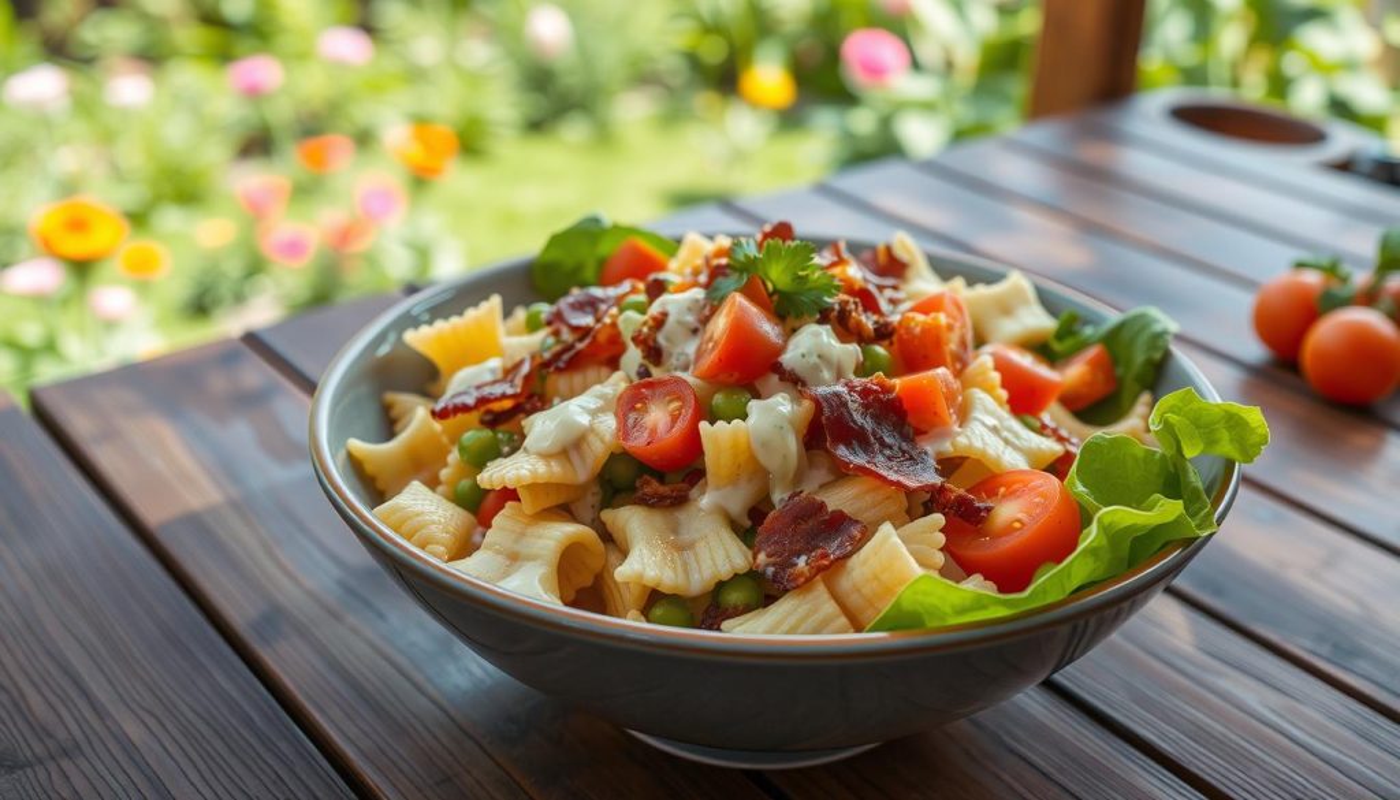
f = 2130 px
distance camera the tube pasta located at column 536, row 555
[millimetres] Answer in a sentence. The z-distance from the camera to the tube pasta located at column 536, row 555 is 572 mm.
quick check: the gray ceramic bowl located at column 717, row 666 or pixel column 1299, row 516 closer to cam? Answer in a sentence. For the gray ceramic bowl located at column 717, row 666 versus pixel column 1299, row 516, closer to the camera is the gray ceramic bowl located at column 717, row 666.
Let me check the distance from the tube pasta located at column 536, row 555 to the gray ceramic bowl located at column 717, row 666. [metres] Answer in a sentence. As the crow flies, the tube pasta located at column 536, row 555 to the gray ceramic bowl located at column 717, row 666 is 0.084 m.
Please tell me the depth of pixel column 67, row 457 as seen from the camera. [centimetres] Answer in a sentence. Relative to the camera, pixel column 67, row 457 sits at a depth of 73.9 cm.
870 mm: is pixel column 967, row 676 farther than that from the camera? No
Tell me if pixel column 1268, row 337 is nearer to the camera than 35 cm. No
